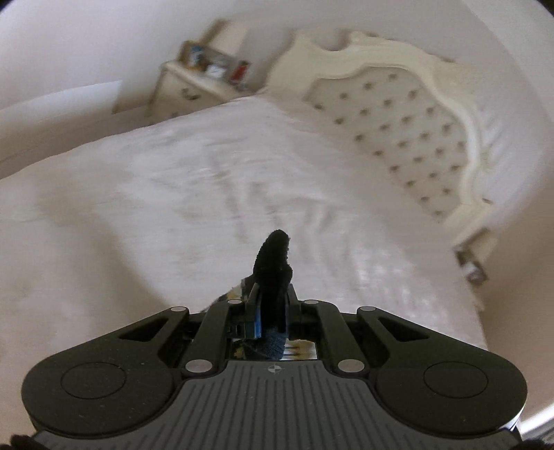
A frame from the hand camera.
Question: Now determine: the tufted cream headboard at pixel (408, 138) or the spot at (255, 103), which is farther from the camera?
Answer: I'd go with the tufted cream headboard at pixel (408, 138).

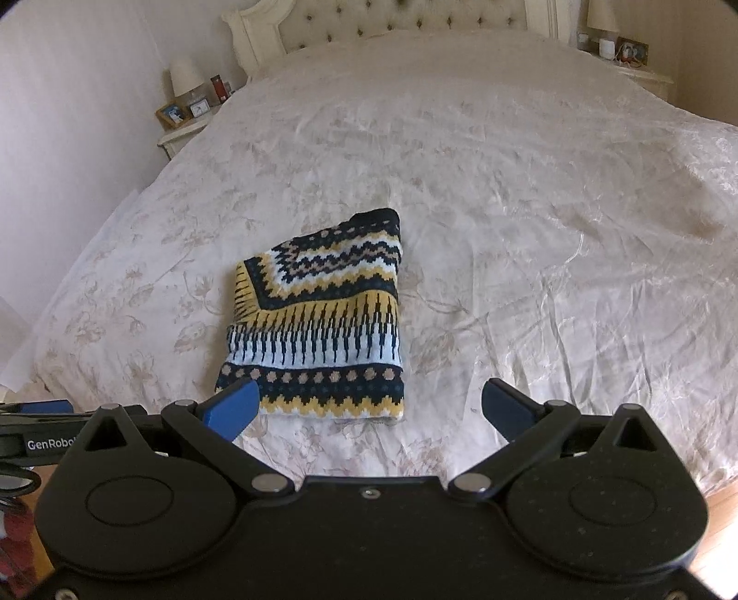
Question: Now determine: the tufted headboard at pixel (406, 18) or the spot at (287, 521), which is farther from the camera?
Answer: I'd go with the tufted headboard at pixel (406, 18).

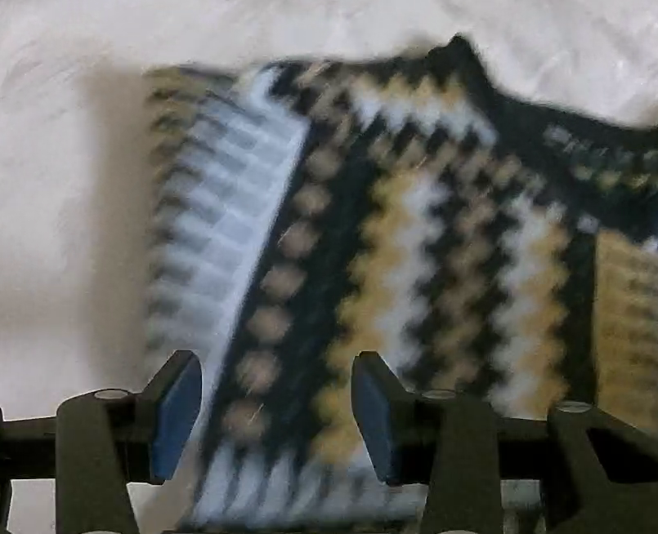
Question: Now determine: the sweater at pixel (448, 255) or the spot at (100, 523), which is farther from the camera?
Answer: I'd go with the sweater at pixel (448, 255).

